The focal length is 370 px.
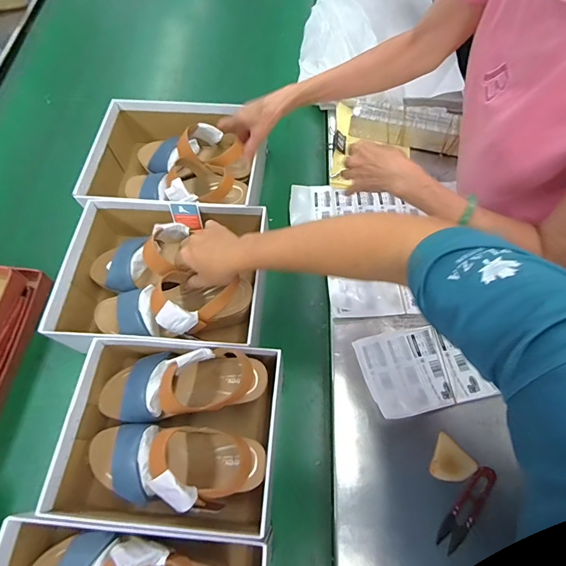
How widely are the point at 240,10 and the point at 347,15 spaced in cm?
42.5

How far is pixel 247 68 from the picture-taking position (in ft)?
3.041

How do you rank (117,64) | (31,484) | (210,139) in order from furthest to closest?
1. (117,64)
2. (210,139)
3. (31,484)

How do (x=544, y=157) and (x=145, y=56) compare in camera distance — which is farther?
(x=145, y=56)

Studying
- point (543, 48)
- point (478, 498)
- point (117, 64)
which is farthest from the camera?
point (117, 64)

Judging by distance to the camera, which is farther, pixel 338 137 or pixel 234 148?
pixel 338 137

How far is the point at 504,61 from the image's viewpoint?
1.338 ft

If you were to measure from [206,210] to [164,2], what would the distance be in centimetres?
92.7

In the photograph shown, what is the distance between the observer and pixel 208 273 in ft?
1.594

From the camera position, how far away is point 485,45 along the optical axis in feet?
1.452

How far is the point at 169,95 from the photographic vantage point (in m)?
0.910

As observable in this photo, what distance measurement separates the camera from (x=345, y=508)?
19.63 inches

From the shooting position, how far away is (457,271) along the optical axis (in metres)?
0.281

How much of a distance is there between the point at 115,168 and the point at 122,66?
0.410 m

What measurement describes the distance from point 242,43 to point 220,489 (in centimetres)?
105.3

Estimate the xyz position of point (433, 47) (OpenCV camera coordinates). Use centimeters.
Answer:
(22.2, -34.8, 54.0)

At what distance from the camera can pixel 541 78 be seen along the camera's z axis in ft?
1.149

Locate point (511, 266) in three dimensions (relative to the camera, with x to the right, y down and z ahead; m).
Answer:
(0.161, -0.012, 0.259)

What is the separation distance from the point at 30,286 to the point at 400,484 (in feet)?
2.159

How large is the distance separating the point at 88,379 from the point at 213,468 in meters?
0.207

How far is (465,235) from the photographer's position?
30.1 centimetres

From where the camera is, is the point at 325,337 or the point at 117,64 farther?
the point at 117,64

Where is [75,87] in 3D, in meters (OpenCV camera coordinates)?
(-0.501, -0.472, 0.886)
